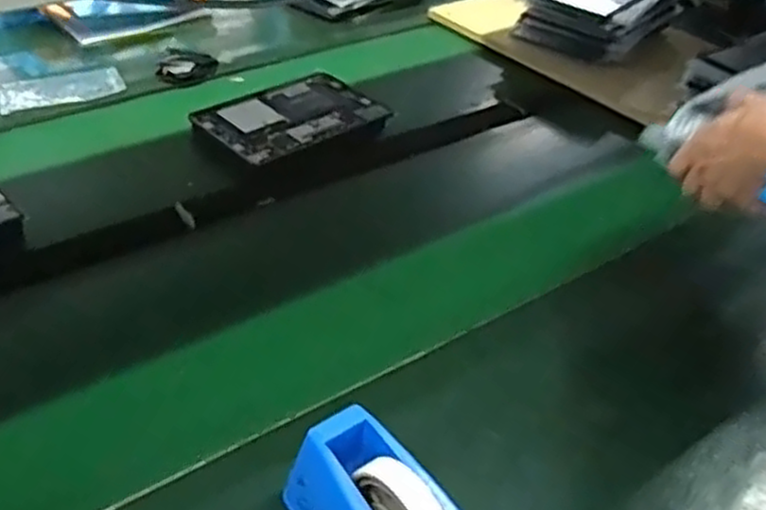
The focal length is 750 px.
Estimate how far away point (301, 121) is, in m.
1.064
